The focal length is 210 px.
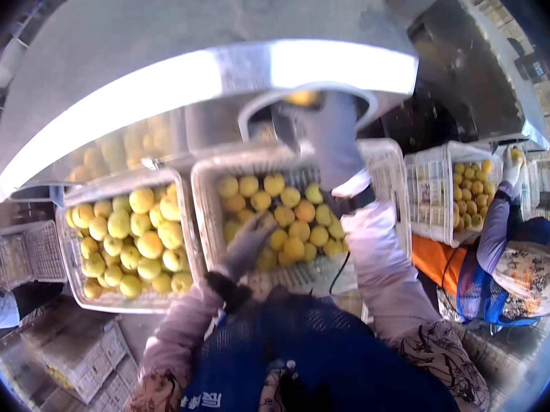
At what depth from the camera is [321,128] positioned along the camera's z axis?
10.74 inches

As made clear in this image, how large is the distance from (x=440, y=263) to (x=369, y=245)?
527 mm

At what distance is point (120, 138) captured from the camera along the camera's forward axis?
460mm

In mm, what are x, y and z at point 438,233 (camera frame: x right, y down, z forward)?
(566, 92, 566)

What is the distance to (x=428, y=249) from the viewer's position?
2.032 feet

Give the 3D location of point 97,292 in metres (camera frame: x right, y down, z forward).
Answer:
(-0.598, 0.287, 0.476)

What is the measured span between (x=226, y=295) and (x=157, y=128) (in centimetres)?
44.8

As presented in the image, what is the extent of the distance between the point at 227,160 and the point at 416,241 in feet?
2.419

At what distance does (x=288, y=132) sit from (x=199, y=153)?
0.204 m

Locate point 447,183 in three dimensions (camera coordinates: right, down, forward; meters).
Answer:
(0.562, -0.079, 0.514)

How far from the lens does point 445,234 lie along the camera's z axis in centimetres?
52.5

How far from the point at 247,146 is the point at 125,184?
0.330 meters

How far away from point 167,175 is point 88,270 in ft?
1.381

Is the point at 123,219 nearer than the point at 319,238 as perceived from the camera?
Yes

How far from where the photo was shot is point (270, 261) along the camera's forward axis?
66.1 cm

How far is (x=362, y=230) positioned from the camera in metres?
0.288

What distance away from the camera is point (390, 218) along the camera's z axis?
0.951ft

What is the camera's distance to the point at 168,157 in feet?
1.333

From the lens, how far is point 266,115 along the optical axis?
14.58 inches
